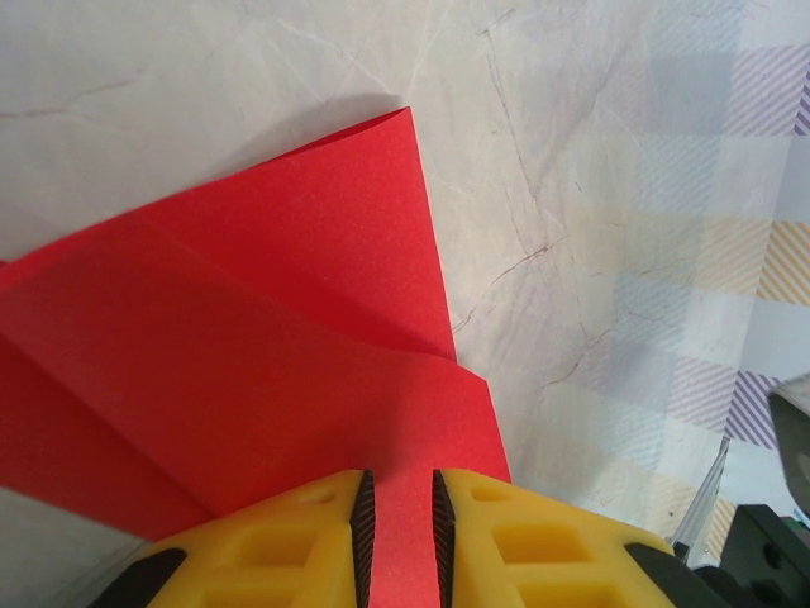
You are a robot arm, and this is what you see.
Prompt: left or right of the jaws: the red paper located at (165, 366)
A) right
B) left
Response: B)

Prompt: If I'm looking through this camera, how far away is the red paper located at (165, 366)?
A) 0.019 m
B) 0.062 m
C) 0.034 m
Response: B)

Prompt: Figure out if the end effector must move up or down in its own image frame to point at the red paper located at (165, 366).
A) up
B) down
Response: A)

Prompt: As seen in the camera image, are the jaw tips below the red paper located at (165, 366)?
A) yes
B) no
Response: A)

